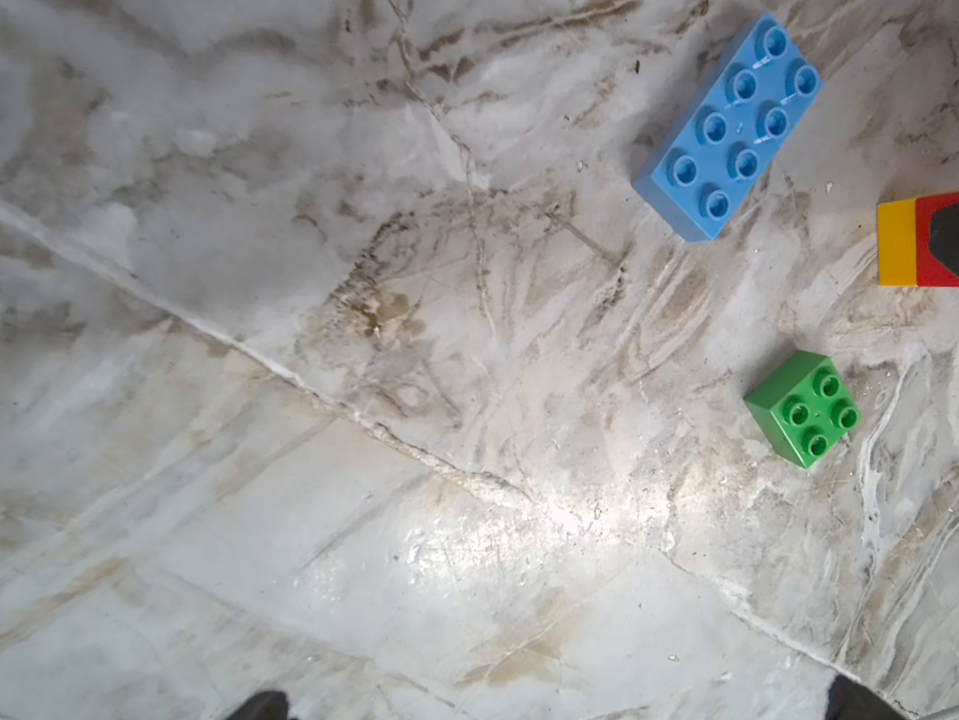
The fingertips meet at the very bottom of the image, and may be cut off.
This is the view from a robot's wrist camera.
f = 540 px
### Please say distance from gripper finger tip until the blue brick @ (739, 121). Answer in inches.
7.0 in.

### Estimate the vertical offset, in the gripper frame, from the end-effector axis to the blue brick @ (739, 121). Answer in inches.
Up by 3.3 in.

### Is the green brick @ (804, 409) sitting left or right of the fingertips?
Right.

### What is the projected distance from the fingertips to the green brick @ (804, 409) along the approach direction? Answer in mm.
128 mm.

